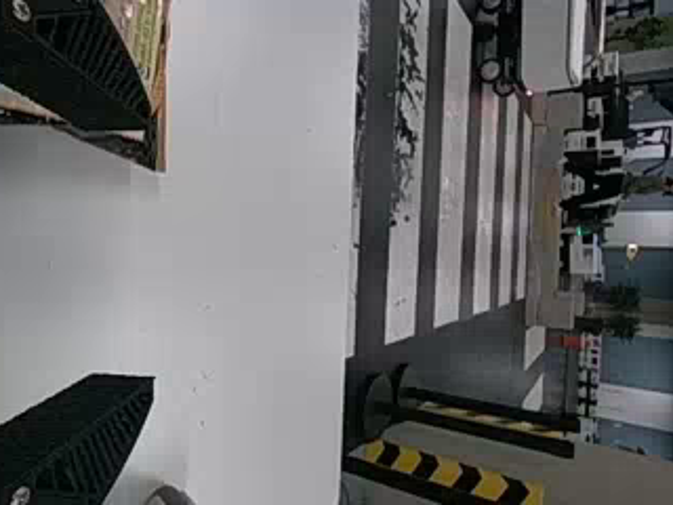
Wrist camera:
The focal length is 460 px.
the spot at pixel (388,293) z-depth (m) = 2.40
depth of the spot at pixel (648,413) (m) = 12.20
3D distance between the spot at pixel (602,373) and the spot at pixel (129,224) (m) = 14.95
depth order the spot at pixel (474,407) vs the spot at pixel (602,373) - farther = spot at pixel (602,373)
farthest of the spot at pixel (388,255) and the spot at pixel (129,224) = spot at pixel (388,255)
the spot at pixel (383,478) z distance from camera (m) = 1.37
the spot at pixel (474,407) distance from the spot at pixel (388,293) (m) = 0.74
